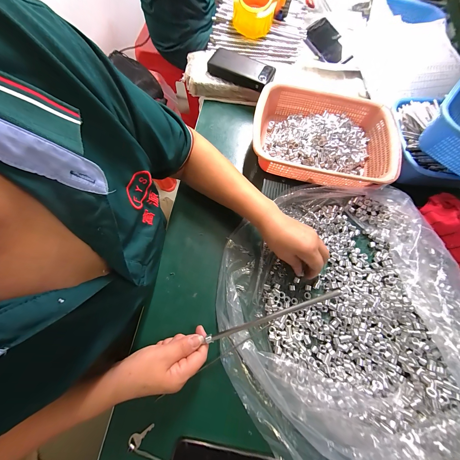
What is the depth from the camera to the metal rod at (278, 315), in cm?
28.6
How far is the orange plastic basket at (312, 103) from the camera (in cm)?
43.8
